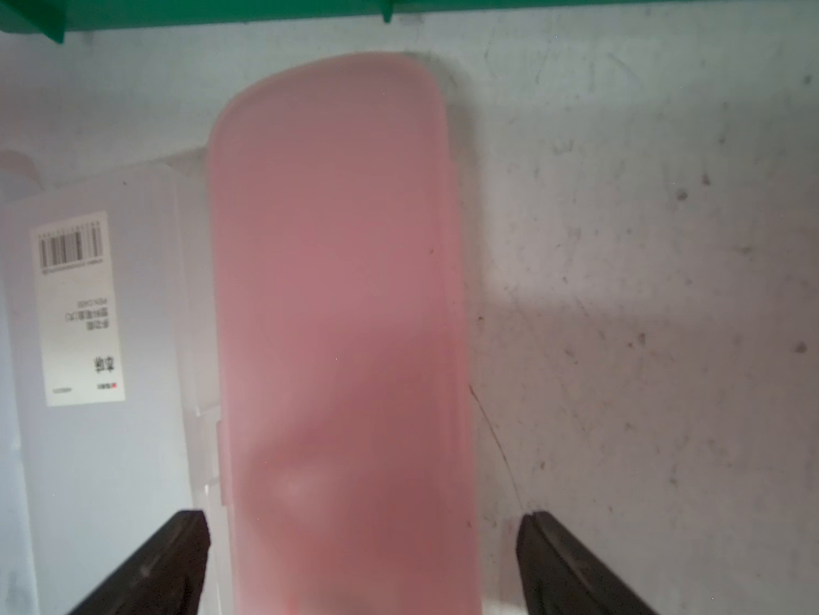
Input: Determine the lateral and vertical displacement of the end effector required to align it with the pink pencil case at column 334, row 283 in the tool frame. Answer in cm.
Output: It's 1.3 cm left and 5.0 cm up in the gripper's frame.
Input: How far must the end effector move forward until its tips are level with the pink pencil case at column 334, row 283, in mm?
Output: 40 mm or so.
